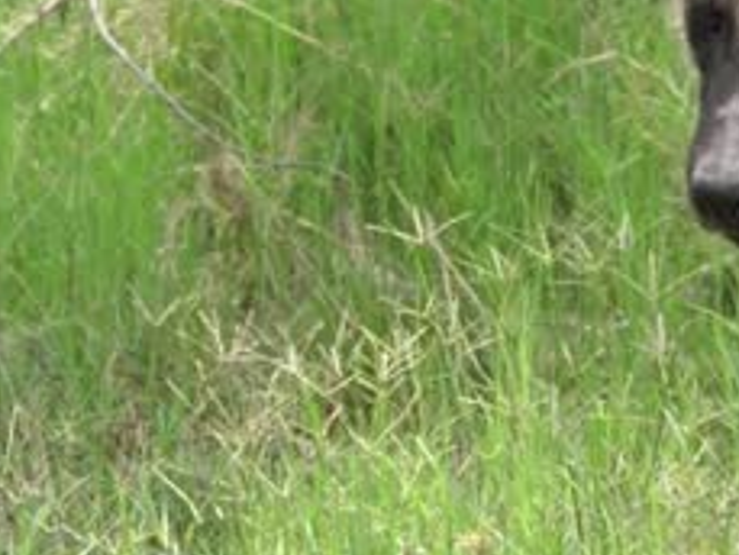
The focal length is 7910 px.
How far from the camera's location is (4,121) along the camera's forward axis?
11.9 meters

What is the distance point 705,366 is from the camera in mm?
11239

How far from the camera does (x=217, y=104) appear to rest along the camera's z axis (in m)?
12.4

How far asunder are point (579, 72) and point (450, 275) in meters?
0.76

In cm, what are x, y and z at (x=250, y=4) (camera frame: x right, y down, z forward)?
(-19, -42, 1231)

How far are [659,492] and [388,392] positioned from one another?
3.29ft

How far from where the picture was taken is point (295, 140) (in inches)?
478

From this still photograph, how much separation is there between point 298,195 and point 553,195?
39 centimetres

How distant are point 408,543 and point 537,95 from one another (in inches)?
84.6

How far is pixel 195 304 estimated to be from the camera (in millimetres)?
11613

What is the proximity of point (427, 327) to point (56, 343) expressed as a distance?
0.54 m

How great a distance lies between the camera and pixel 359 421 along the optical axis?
37.3ft

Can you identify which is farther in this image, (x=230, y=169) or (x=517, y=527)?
(x=230, y=169)

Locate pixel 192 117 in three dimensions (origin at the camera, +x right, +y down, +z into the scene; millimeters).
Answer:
(-271, -244, 12080)

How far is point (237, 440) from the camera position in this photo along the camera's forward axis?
1100 cm

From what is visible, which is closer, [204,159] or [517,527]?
[517,527]

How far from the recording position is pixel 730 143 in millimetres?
7789

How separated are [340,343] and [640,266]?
46cm

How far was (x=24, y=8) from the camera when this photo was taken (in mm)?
12519

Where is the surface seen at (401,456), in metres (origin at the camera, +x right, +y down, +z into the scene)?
(0.04, 0.24, 10.80)
